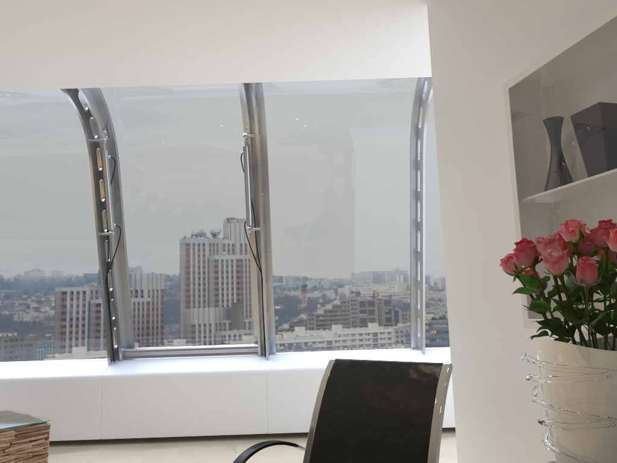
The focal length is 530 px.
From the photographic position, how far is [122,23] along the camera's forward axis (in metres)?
3.16

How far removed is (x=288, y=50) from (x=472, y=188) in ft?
5.49

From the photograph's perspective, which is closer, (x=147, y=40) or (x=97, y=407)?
(x=147, y=40)

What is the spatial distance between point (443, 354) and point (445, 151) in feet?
9.67

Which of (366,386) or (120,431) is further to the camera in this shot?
(120,431)

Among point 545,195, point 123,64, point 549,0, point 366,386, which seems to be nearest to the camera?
point 545,195

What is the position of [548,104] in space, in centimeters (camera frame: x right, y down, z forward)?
(81, -43, 180)

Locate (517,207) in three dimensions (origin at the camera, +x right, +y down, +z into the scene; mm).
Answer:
(767, -90, 1963)

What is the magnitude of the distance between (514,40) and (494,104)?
0.28 m

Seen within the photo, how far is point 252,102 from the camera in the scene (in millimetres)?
4934

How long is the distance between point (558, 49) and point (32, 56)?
3237 millimetres

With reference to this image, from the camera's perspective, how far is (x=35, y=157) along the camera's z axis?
5.22m

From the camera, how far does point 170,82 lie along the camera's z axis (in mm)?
4003

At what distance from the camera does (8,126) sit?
508cm

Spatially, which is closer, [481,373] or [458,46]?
[481,373]

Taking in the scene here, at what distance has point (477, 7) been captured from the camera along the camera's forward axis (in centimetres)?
254

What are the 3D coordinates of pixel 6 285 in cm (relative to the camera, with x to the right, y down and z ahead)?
(-306, 55, 541)

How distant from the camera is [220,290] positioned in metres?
5.44

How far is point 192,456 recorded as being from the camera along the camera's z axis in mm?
4470

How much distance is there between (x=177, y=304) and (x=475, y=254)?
3.66m

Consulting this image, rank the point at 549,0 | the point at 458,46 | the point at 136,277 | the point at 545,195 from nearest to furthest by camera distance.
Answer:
the point at 545,195 → the point at 549,0 → the point at 458,46 → the point at 136,277

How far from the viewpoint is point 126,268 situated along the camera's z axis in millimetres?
5362

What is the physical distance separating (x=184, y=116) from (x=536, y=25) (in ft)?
11.9
